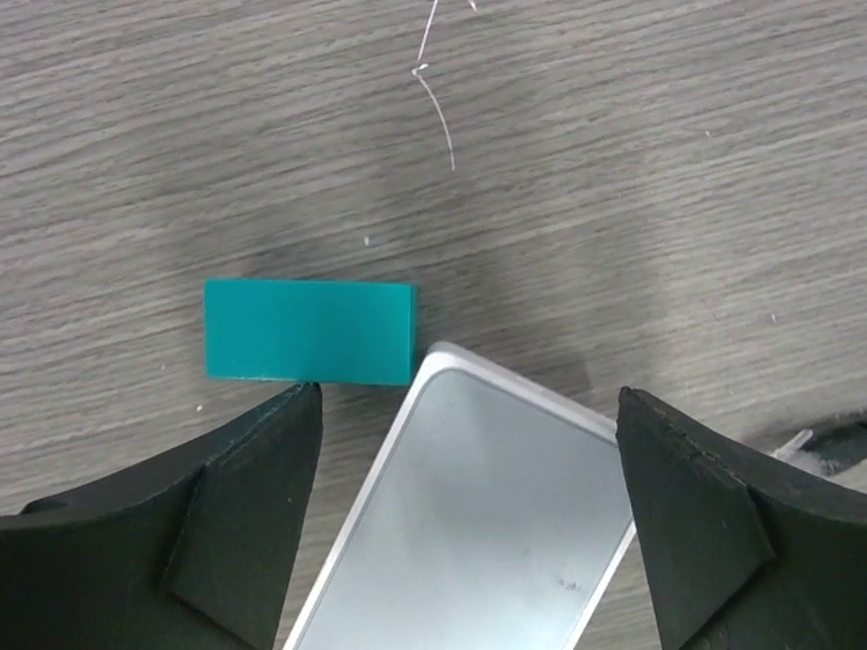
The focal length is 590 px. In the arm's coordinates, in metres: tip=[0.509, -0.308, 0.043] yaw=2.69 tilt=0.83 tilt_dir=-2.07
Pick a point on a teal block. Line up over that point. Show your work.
Teal block: pixel (293, 331)
Going straight down, the gripper lands at: (468, 399)
Error right in the image ~ -0.043 m
Error up in the image ~ 0.017 m
Image right, in the arm's axes = (cos(yaw), sin(yaw)) = (cos(2.69), sin(2.69)) = (-0.900, 0.436)
Image up, in the arm's axes = (-sin(yaw), cos(yaw)) = (-0.436, -0.900)
Move = error right * image right + error up * image up = -0.043 * (-0.900, 0.436) + 0.017 * (-0.436, -0.900) = (0.031, -0.034) m
New position = tip + move = (0.509, -0.308) + (0.031, -0.034) = (0.540, -0.342) m
Length of the move = sqrt(0.031**2 + (-0.034)**2) = 0.046 m
Lined up before the move (within 0.02 m)? 0.046 >= 0.02, so no
